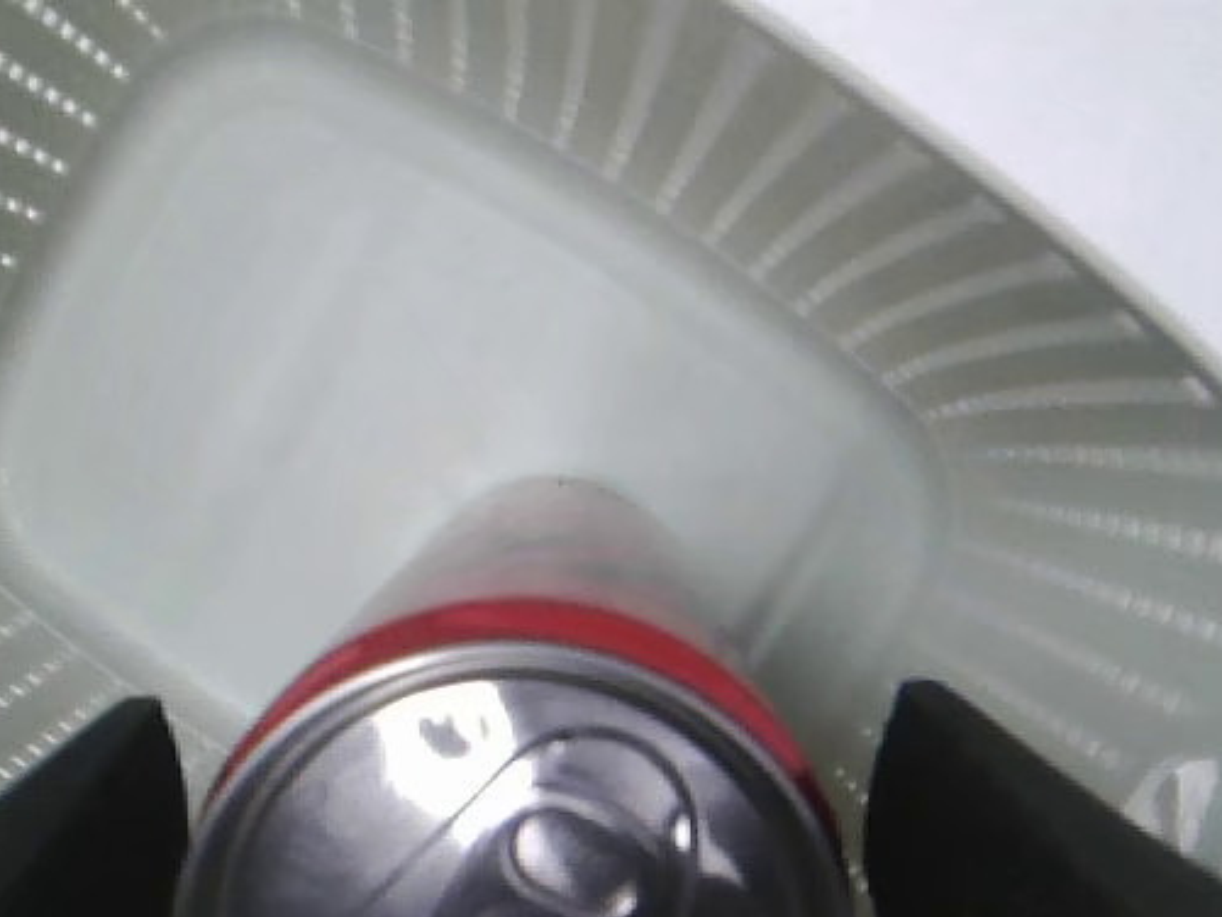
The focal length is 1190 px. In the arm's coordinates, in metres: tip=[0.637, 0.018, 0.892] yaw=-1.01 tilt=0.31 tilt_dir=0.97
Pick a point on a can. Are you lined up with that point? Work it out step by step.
Can: at (515, 913)
Going straight down, the gripper lands at: (532, 792)
Gap right in the picture: about 0.002 m
Gap up in the picture: about 0.003 m
Picture right, in the arm's axes = (cos(yaw), sin(yaw)) = (cos(-1.01), sin(-1.01)) = (0.532, -0.847)
Picture up, in the arm's axes = (-sin(yaw), cos(yaw)) = (0.847, 0.532)
Move = gap right * picture right + gap up * picture up = 0.002 * (0.532, -0.847) + 0.003 * (0.847, 0.532) = (0.004, 0.000) m
Target = tip + move = (0.637, 0.018) + (0.004, 0.000) = (0.641, 0.018) m
Distance to move = sqrt(0.004^2 + 0.000^2) = 0.004 m
Lined up (within 0.02 m)? 0.004 < 0.02, so yes
